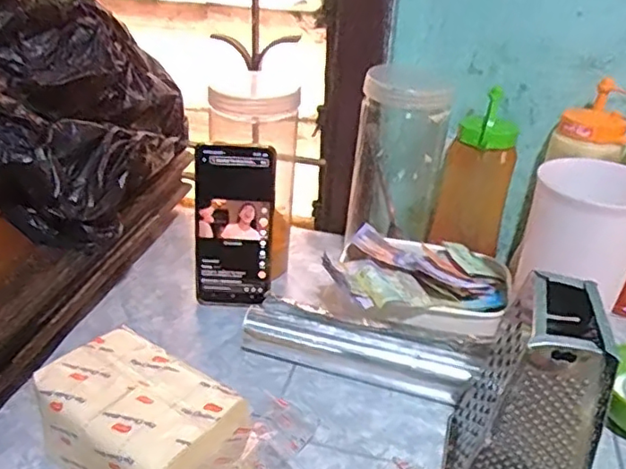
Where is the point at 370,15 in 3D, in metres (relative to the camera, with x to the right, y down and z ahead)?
(0.058, -0.228, 0.647)

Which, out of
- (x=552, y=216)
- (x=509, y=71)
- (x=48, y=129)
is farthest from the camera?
(x=509, y=71)

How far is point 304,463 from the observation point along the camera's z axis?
449 millimetres

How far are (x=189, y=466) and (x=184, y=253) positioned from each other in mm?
389

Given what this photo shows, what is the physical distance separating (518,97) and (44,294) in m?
0.506

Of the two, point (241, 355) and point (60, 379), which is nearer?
point (60, 379)

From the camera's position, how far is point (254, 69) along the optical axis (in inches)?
27.35

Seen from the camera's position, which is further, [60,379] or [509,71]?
[509,71]

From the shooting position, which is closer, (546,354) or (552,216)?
(546,354)

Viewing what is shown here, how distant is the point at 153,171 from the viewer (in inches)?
25.45

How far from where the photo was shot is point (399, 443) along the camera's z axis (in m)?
0.476

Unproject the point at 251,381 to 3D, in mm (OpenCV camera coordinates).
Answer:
(-57, 134, 529)

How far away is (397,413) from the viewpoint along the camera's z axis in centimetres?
50.6

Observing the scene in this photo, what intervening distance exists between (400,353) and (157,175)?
33.5cm

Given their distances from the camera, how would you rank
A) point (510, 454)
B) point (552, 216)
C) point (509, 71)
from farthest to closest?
point (509, 71)
point (552, 216)
point (510, 454)

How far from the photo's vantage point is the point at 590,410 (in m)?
0.351

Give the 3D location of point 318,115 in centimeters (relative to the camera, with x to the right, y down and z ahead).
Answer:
(0.5, -15.4, 78.7)

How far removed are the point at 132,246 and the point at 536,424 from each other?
1.504 ft

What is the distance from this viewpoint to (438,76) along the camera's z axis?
0.652 meters

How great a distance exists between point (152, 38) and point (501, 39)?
16.99 inches

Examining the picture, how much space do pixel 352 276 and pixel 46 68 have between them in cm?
38.0

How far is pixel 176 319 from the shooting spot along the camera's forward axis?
59.6 centimetres

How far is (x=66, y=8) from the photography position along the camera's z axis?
24.34 inches
